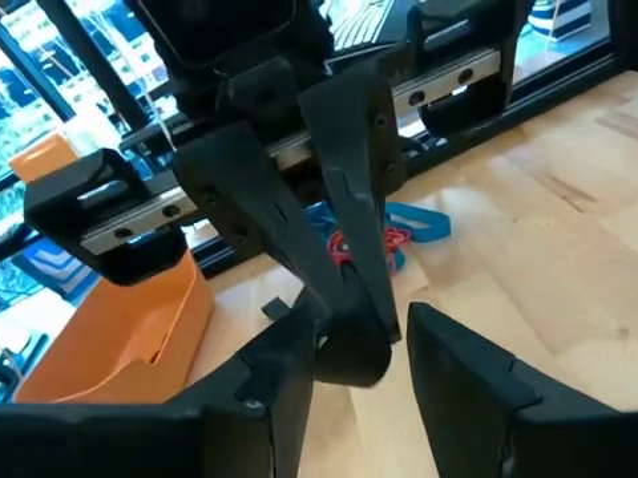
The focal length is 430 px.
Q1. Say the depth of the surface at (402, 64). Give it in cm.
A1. 16 centimetres.

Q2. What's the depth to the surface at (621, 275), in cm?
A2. 29 centimetres.

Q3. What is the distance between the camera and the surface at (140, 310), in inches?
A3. 22 inches.

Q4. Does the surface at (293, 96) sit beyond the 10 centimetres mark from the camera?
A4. Yes.

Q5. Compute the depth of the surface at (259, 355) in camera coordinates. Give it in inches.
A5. 3 inches.

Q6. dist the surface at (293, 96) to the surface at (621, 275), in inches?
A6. 11 inches.

